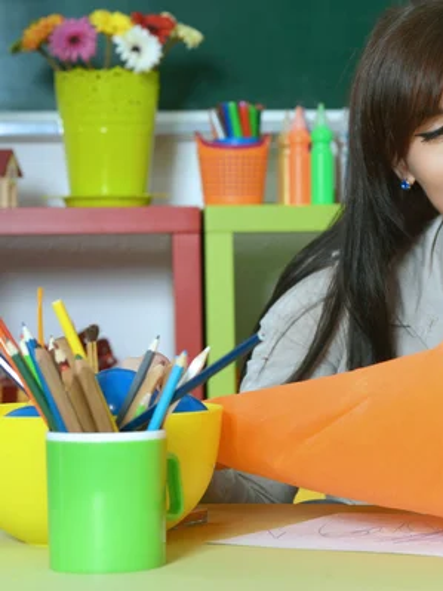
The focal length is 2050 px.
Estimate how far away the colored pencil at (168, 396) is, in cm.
139.9
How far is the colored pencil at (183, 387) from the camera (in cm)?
141.7
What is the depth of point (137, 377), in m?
1.423
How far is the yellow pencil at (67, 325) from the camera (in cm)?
148.1
